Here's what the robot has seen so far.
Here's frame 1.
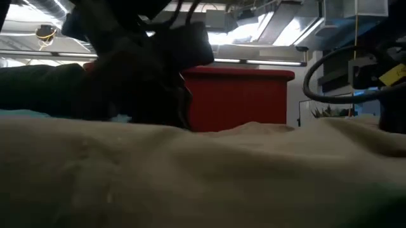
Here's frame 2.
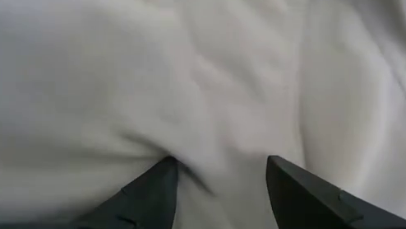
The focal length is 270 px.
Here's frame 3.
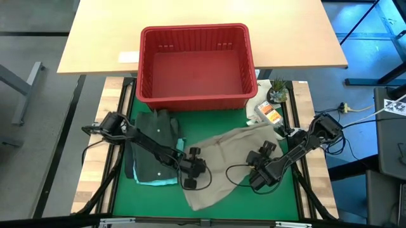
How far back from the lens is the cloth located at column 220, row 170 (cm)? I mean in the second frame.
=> 11.4 centimetres
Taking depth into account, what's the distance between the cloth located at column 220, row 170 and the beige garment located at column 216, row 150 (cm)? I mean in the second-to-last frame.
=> 0.8 centimetres
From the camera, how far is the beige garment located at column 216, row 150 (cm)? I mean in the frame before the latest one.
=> 11.4 centimetres
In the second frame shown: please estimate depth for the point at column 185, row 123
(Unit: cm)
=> 10.9 centimetres
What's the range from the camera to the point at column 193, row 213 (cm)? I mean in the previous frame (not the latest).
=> 11.1 centimetres
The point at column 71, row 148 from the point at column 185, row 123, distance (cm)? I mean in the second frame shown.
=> 4.3 centimetres
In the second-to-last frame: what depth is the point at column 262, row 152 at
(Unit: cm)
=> 12.1 centimetres
